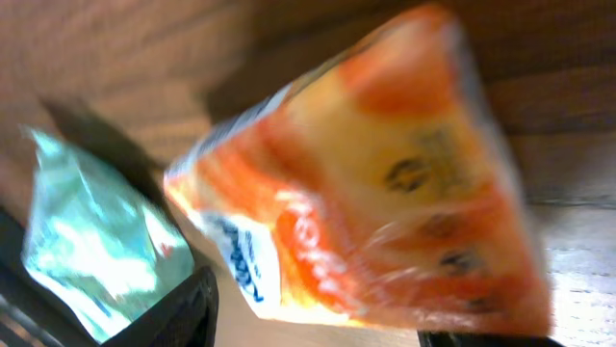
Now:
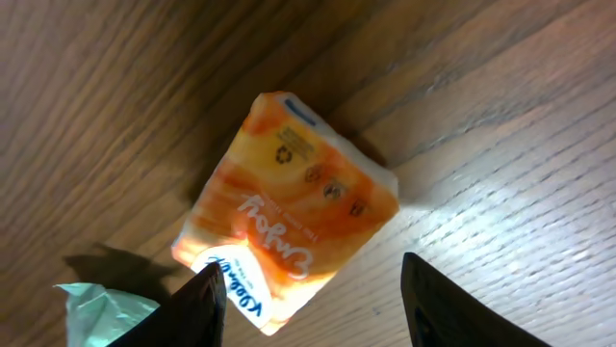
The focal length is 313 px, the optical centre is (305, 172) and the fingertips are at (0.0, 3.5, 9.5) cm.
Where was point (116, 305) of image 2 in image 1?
[89, 190]
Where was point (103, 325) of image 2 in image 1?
[71, 207]
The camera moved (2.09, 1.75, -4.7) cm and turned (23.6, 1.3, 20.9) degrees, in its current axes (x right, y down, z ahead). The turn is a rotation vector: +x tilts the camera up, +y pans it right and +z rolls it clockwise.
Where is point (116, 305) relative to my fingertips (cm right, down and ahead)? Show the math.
In image 1: (89, 190)
Lens distortion: small
Without the rotation = (89, 190) rotated by (-23.6, -1.3, -20.9) degrees = (89, 429)
Disparity in y = 429 − 305 = 124 px
Pixels from centre = 429 − 172 = 257 px
Depth = (focal length × move down − pixels from centre × move ahead) ÷ disparity = (313 × 1.75 − 257 × (-4.7)) ÷ 124 = (547.75 − (-1207.9)) ÷ 124 = 1755.65 ÷ 124 = 14.2 cm
Right of the camera = (x − centre x) × depth ÷ focal length = (116 − 305) × 14.2 ÷ 313 = -8.6 cm
Down from the camera = (y − centre y) × depth ÷ focal length = (305 − 172) × 14.2 ÷ 313 = 6.0 cm
From the fingertips = (right, down, depth) − fingertips = (-8.6, 6.0, 14.2) − (0.0, 3.5, 9.5) = (-8.6, 2.5, 4.7) cm
Between the fingers? no
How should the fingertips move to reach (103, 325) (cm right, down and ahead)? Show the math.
In image 1: (71, 207)
Lens distortion: small
Without the rotation = (71, 207) rotated by (-23.6, -1.3, -20.9) degrees = (68, 463)
Disparity in y = 463 − 325 = 138 px
Pixels from centre = 463 − 172 = 291 px
Depth = (focal length × move down − pixels from centre × move ahead) ÷ disparity = (313 × 1.75 − 291 × (-4.7)) ÷ 138 = (547.75 − (-1367.7)) ÷ 138 = 1915.45 ÷ 138 = 13.9 cm
Right of the camera ≈ -9.1 cm
Down from the camera ≈ 6.9 cm
From the fingertips = (right, down, depth) − fingertips = (-9.1, 6.9, 13.9) − (0.0, 3.5, 9.5) = (-9.1, 3.4, 4.4) cm
Between the fingers? no
